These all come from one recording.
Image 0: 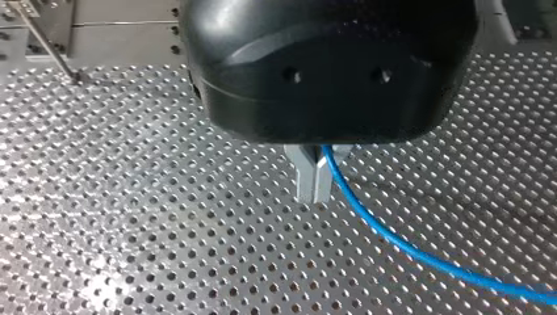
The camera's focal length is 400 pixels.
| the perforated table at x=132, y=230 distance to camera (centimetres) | 41.3 |
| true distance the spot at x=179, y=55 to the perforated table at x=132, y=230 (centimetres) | 22.4 |
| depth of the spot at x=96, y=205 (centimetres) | 42.5 |
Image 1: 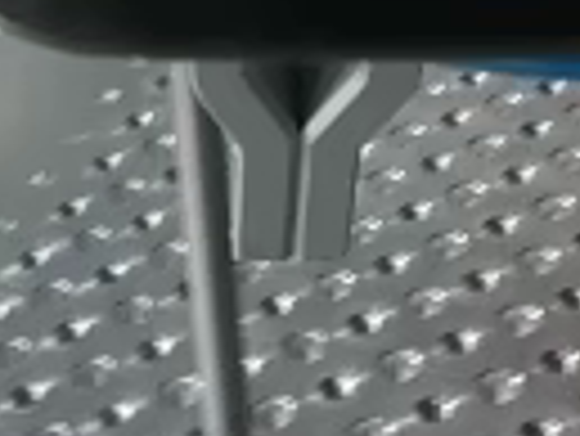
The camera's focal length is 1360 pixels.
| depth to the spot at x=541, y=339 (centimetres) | 28.7 |
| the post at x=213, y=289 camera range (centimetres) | 22.6 |
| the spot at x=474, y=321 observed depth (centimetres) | 29.2 |
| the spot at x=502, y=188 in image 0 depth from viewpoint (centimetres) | 45.3 |
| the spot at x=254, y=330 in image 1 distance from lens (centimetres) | 29.2 |
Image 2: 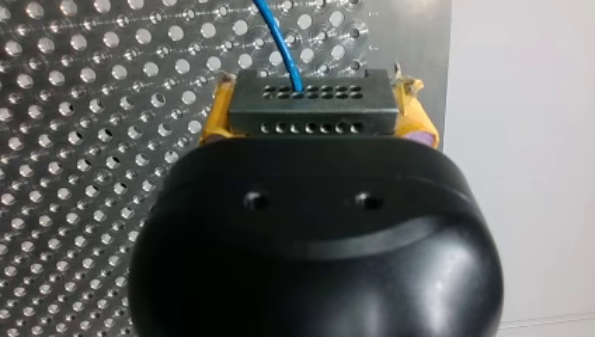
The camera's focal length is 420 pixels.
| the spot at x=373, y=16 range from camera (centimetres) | 26.8 |
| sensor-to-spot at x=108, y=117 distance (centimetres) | 28.5 |
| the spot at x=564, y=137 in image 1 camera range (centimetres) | 34.3 |
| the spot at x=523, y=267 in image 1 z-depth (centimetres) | 30.8 |
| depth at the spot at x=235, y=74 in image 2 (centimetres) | 27.6 |
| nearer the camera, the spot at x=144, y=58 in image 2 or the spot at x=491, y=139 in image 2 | spot at x=144, y=58 in image 2 |
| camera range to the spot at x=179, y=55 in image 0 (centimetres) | 50.1 |
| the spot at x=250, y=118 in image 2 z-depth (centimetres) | 12.0 |
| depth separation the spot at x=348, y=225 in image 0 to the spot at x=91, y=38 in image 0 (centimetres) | 7.7 |
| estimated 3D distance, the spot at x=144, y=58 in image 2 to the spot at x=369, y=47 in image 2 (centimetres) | 14.6 |
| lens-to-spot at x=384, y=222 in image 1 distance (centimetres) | 32.0 |
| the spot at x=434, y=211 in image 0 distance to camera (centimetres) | 43.8 |
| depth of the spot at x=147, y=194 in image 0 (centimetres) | 42.9 |
